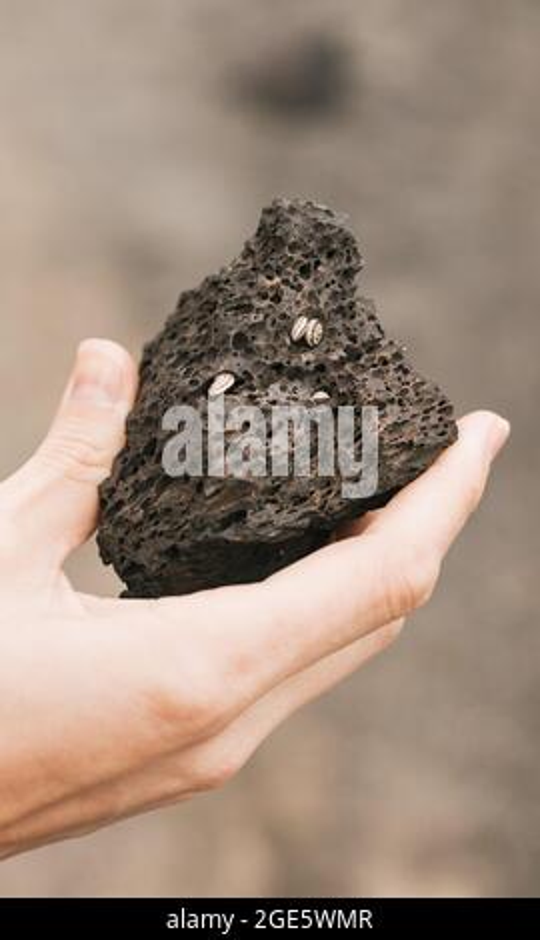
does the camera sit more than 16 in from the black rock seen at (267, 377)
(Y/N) Y
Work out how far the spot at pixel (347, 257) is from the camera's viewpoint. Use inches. The depth is 22.2 in.
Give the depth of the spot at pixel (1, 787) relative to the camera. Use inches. The spot at pixel (1, 787) sits about 19.2 in away.
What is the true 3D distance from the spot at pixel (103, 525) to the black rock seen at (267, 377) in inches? Estimated: 2.4 in.
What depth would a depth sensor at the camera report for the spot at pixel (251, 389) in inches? The camera is 21.3 in from the spot at pixel (251, 389).
